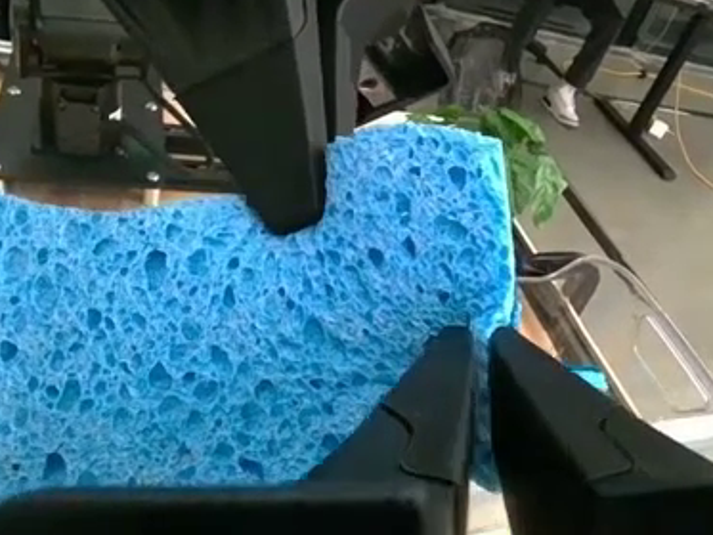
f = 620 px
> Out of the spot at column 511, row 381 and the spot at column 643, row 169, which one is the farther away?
Depth comparison of the spot at column 511, row 381 and the spot at column 643, row 169: the farther is the spot at column 643, row 169.
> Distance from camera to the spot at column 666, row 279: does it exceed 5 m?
No
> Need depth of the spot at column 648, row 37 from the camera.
From where the picture was taken, the spot at column 648, row 37 is about 3.82 m away.
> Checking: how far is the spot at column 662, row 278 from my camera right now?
The spot at column 662, row 278 appears at a camera distance of 2.17 m.
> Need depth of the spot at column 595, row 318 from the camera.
From the viewpoint of this photo, the spot at column 595, row 318 is 0.52 m away.
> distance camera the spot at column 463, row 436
In this image, the depth of the spot at column 463, row 436 is roughly 0.07 m.
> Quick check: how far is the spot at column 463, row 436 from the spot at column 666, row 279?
Between the spot at column 463, row 436 and the spot at column 666, row 279, the distance is 2.39 m.
